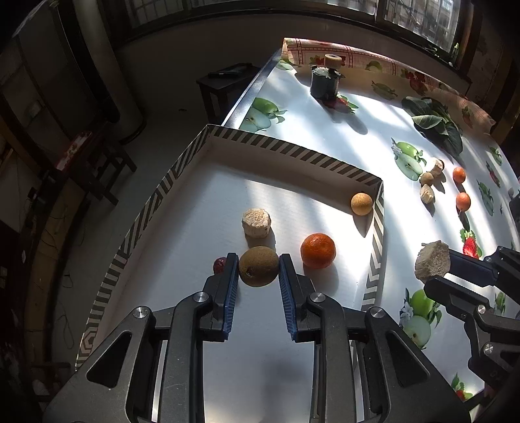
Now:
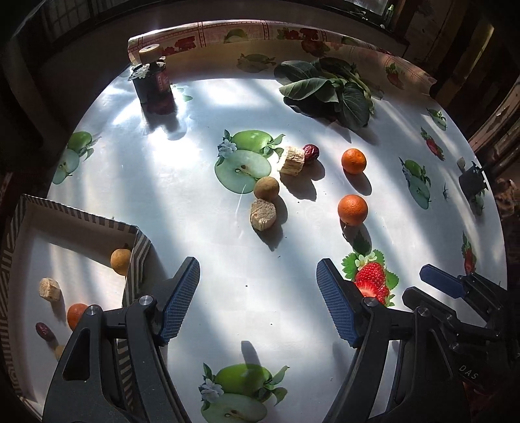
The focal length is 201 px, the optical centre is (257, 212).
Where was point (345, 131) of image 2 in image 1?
[449, 155]
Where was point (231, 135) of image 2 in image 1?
[396, 142]
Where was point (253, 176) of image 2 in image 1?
[415, 171]
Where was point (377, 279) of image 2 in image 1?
[473, 248]
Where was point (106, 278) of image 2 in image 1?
[337, 218]
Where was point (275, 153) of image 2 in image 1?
[421, 161]
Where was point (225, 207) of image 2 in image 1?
[407, 185]
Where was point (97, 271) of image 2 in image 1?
[324, 211]
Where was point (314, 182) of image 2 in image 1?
[442, 183]
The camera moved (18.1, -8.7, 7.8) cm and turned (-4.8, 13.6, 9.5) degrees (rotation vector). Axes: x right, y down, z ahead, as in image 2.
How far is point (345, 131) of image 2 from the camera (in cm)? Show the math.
In image 1: (449, 155)
Lens distortion: too large to triangulate
Depth by eye: about 25.8 cm
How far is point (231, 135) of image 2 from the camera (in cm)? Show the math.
In image 1: (396, 142)
Lens distortion: too large to triangulate
Depth by eye: about 23.3 cm
